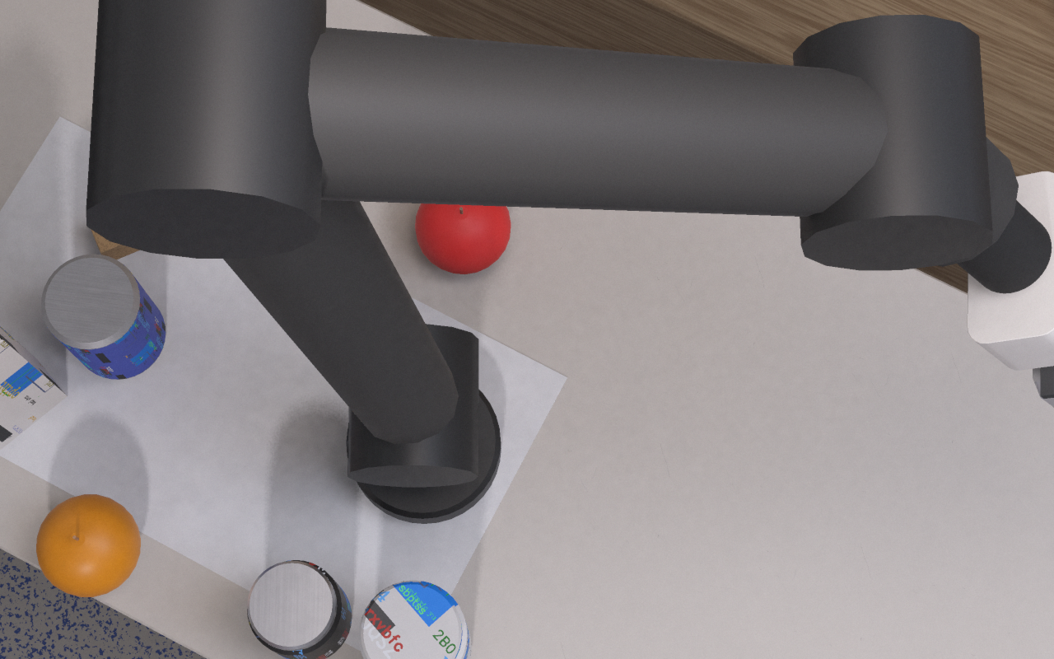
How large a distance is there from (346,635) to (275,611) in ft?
0.332

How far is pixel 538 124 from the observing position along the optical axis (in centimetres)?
75.6

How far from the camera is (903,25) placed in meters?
0.854

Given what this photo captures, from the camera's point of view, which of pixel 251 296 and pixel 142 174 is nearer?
pixel 142 174

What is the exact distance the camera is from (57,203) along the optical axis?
149.2cm

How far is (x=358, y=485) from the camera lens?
4.679 ft

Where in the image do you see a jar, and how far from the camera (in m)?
(299, 610), 1.304 m

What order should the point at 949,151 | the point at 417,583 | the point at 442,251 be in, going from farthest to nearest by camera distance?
the point at 442,251
the point at 417,583
the point at 949,151

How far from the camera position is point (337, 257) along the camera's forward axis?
0.852 meters

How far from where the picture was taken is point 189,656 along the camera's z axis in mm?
2250

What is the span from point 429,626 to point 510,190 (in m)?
0.567

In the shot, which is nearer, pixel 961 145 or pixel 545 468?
pixel 961 145

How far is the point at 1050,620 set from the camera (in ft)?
4.627

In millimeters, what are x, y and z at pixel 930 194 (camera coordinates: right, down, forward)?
(185, -62, 833)

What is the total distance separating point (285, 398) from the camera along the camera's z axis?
1.452 meters

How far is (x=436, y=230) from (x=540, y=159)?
2.177 feet

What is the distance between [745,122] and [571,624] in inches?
27.08

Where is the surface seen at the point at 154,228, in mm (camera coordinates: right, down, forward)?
(-147, -40, 716)
